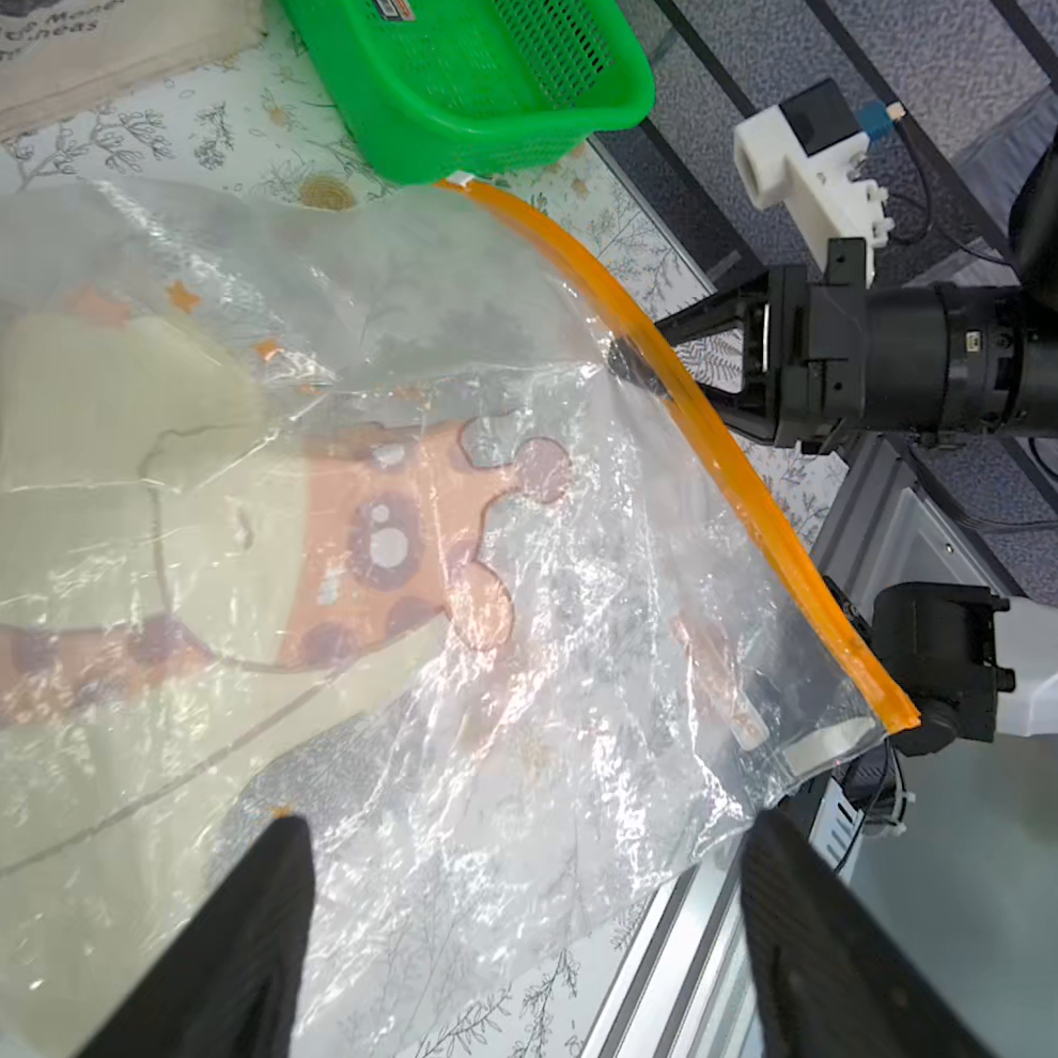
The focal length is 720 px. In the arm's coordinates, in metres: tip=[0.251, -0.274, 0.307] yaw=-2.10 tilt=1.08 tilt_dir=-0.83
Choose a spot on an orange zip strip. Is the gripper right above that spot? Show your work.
Orange zip strip: at (702, 418)
Spot straight below the gripper: (189, 875)
Error right in the picture: about 0.139 m
Error up in the picture: about 0.153 m
Picture right, in the arm's axes = (cos(yaw), sin(yaw)) = (cos(-2.10), sin(-2.10)) = (-0.505, -0.863)
Picture up, in the arm's axes = (-sin(yaw), cos(yaw)) = (0.863, -0.505)
Move = error right * picture right + error up * picture up = 0.139 * (-0.505, -0.863) + 0.153 * (0.863, -0.505) = (0.062, -0.197) m
Goal = tip + move = (0.251, -0.274) + (0.062, -0.197) = (0.313, -0.471) m
Distance to move = sqrt(0.062^2 + (-0.197)^2) = 0.207 m
Lined up (within 0.02 m)? 0.207 >= 0.02, so no
